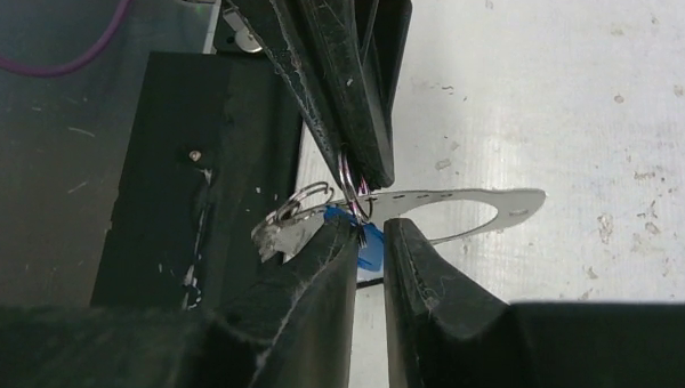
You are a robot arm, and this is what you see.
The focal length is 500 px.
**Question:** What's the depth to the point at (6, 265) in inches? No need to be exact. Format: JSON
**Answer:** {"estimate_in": 15}

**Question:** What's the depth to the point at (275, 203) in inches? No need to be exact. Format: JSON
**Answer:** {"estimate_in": 15}

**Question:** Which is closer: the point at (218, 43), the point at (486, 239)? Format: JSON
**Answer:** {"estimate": "point at (486, 239)"}

